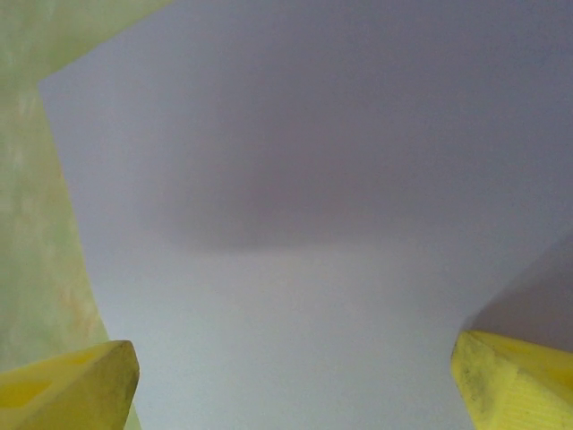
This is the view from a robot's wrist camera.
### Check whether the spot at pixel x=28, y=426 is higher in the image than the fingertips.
No.

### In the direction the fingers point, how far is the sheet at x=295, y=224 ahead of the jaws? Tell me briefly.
About 1.0 inches along the axis.

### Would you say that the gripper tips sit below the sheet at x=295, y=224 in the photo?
Yes.

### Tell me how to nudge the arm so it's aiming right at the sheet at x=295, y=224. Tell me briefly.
Roughly 0.0 inches right and 1.0 inches up.

